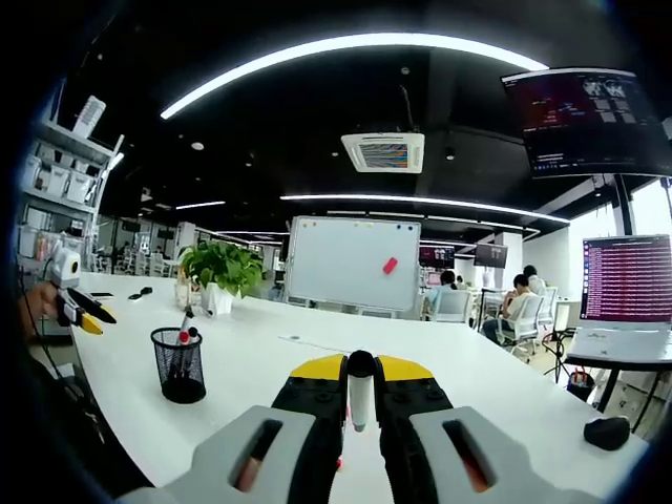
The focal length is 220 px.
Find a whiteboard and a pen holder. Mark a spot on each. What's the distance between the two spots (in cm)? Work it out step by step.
Whiteboard: at (339, 256), depth ≈ 152.2 cm
Pen holder: at (179, 359), depth ≈ 20.6 cm
Gap across the image ≈ 20.1 cm
Depth gap = 152.2 − 20.6 = 131.6 cm
Total distance = √(gap across the image² + depth gap²) = √(20.1² + 131.6²) = 133.1 cm
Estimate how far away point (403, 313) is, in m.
1.402
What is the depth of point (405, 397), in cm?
6.8
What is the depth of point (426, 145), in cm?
259.3
